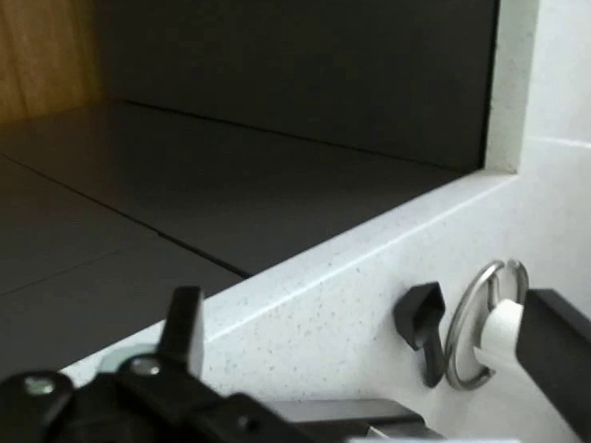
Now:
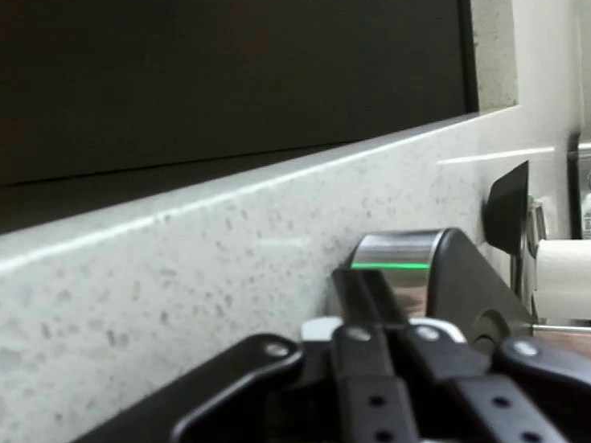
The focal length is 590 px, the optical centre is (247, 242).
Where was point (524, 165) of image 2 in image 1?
[433, 282]
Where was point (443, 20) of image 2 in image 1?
[466, 76]
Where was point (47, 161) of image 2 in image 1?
[151, 89]
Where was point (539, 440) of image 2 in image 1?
on the gripper
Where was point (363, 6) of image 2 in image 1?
[403, 39]
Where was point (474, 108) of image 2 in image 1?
[481, 166]
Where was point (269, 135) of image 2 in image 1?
[315, 128]
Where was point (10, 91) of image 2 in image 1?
[125, 18]
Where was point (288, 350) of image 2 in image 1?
on the gripper
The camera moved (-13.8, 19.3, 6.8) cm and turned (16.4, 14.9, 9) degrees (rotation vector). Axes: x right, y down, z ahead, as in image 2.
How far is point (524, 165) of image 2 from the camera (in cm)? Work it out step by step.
Same point in image 1: (433, 282)
Lens distortion: small
With the camera's turn undone = (433, 282) rotated by (-16.4, -14.9, -9) degrees = (296, 435)
Disparity in y = 435 - 165 = 270 px
Pixels from centre = 435 - 242 = 193 px
Depth = (focal length * move down - pixels from centre * move ahead) / disparity = (590 * 19.3 - 193 * 6.8) / 270 = (11387 - 1312.4) / 270 = 10074.6 / 270 = 37.3 cm
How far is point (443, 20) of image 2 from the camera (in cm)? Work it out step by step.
Same point in image 1: (466, 76)
Lens distortion: small
With the camera's turn undone = (466, 76) rotated by (-16.4, -14.9, -9) degrees = (285, 236)
Disparity in y = 236 - 20 = 216 px
Pixels from centre = 236 - 242 = -6 px
Depth = (focal length * move down - pixels from centre * move ahead) / disparity = (590 * 19.3 - (-6) * 6.8) / 216 = (11387 - (-40.8)) / 216 = 11427.8 / 216 = 52.9 cm
